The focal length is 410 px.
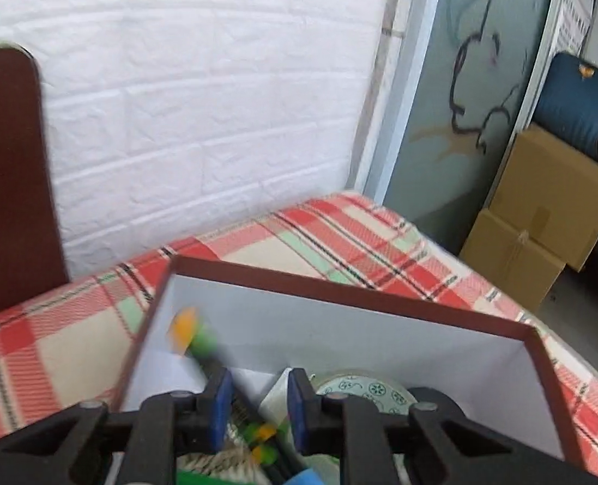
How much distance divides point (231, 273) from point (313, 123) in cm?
36.3

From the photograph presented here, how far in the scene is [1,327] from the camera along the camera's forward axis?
283 mm

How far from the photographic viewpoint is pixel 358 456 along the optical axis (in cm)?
6.9

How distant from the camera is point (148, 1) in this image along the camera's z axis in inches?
11.86

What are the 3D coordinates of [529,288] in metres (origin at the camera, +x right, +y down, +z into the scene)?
(0.723, 0.124, 1.120)

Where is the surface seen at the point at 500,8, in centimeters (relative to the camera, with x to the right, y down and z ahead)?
(49.4, -56.9, 77.0)

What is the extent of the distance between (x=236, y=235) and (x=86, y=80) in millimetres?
235

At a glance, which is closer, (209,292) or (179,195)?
(209,292)

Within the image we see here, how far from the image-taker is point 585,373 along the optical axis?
379mm

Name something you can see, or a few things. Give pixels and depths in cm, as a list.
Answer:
- open brown box [351, 298]: 27.0 cm

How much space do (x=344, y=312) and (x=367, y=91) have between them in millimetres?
452

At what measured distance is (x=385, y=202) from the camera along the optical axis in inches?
32.19

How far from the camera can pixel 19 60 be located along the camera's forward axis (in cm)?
23.1

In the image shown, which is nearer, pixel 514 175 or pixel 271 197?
pixel 271 197

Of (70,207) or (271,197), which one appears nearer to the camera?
(70,207)

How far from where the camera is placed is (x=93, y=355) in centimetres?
28.7

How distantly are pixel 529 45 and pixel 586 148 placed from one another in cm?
40.7

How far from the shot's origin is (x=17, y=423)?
223 mm
